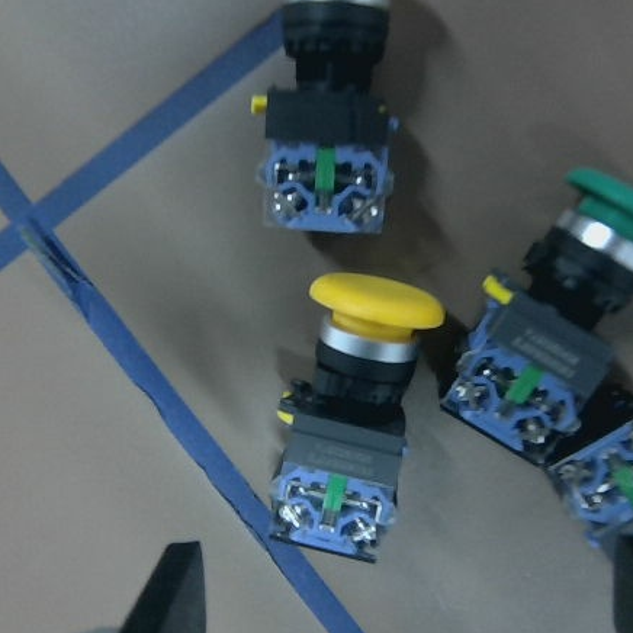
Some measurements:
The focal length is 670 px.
### How far above or below the gripper's pointing line is the green-capped push button at pixel x=613, y=202 in the wrist camera image? A rough figure will do. Say it as you would aloud.
Up eighty-four millimetres

### what move, relative to the hand itself, reaches the yellow mushroom-capped push button at pixel x=370, y=307
A rough figure will do. Say it as you would aloud.
Left seven millimetres / up fifty-seven millimetres / forward twenty-four millimetres

### Does the green-capped push button at pixel x=613, y=202 lie left or right of the jaws?
Right

### Given the gripper's current pointing direction, how far ahead of the fingertips is the green-capped push button at pixel x=613, y=202? A rough figure will do. Say it as you would aloud.
Twenty-two millimetres

